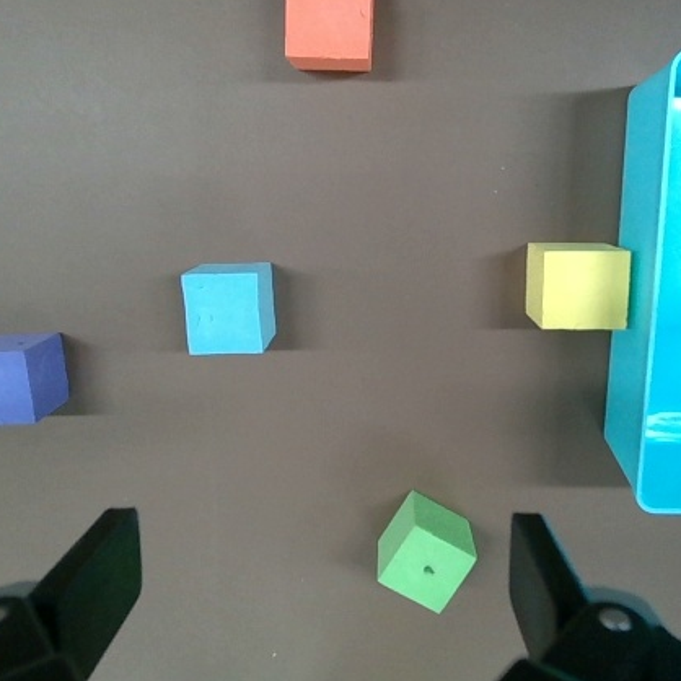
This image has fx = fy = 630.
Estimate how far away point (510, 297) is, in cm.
53.0
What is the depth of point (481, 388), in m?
0.546
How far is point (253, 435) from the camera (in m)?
0.559
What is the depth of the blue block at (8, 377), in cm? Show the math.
True size ~ 7.4 cm
Opposite edges: (3, 336), (15, 423)
Size in the image = sqrt((15 - 3)**2 + (423 - 336)**2) = 88 px
Distance from the camera = focal length * true size / size in the image = 630 * 7.4 / 88 = 53.0 cm
